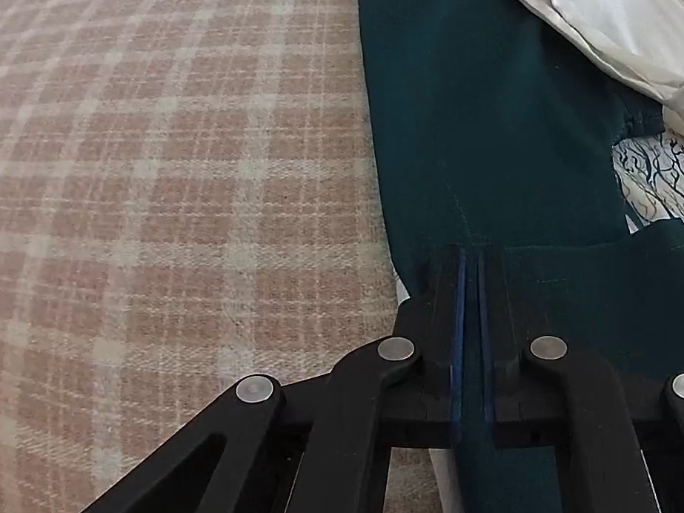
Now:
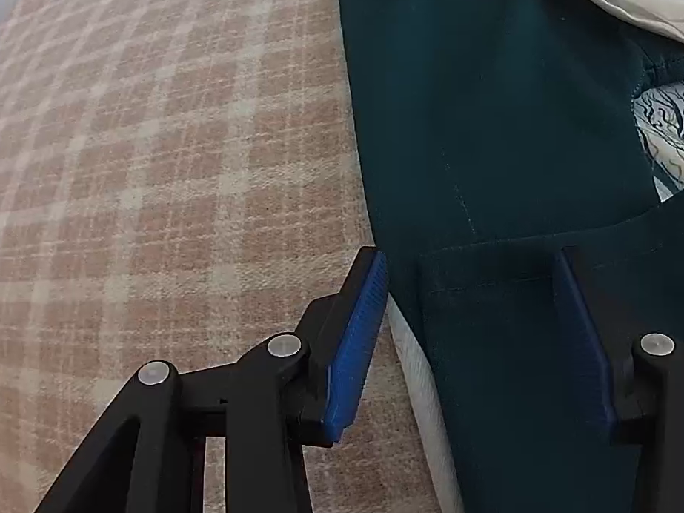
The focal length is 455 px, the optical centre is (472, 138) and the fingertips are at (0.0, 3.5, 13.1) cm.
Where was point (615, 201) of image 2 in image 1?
[591, 228]
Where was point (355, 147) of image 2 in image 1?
[371, 153]
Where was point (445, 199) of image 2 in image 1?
[450, 209]
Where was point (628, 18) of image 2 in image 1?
[615, 74]
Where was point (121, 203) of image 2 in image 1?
[135, 172]
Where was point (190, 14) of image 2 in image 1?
[211, 2]
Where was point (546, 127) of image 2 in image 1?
[538, 160]
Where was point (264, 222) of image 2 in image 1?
[282, 209]
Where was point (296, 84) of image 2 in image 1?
[315, 88]
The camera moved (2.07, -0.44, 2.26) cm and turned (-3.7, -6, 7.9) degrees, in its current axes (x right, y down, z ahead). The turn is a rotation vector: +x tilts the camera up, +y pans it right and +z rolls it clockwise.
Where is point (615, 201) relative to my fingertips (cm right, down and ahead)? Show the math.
Same point in image 1: (591, 228)
Lens distortion: small
Without the rotation = (591, 228) rotated by (3.7, 6, -7.9) degrees = (652, 180)
Disparity in x = 652 - 615 = 37 px
Pixels from centre = 652 - 472 = 180 px
Depth = (focal length * move right - pixels from centre * move ahead) / disparity = (455 * 2.07 - 180 * 2.26) / 37 = (941.85 - 406.8) / 37 = 535.05 / 37 = 14.5 cm
Right of the camera ~ 4.8 cm
Down from the camera ~ 2.1 cm
Offset = (right, down, depth) - fingertips = (4.8, 2.1, 14.5) - (0.0, 3.5, 13.1) = (4.8, -1.4, 1.4) cm
Would closing now pinch that exact spot? no
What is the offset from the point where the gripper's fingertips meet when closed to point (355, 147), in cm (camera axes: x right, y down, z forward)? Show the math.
Same point in image 1: (371, 153)
Lens distortion: small
Without the rotation = (371, 153) rotated by (3.7, 6, -7.9) degrees = (421, 134)
Disparity in x = 421 - 355 = 66 px
Pixels from centre = 421 - 472 = -51 px
Depth = (focal length * move right - pixels from centre * move ahead) / disparity = (455 * 2.07 - (-51) * 2.26) / 66 = (941.85 - (-115.26)) / 66 = 1057.11 / 66 = 16.0 cm
Right of the camera = (x - centre x) * depth / focal length = (355 - 472) * 16.0 / 455 = -4.1 cm
Down from the camera = (y - centre y) * depth / focal length = (147 - 138) * 16.0 / 455 = 0.3 cm
Offset = (right, down, depth) - fingertips = (-4.1, 0.3, 16.0) - (0.0, 3.5, 13.1) = (-4.1, -3.2, 2.9) cm
Would closing now pinch that exact spot? no
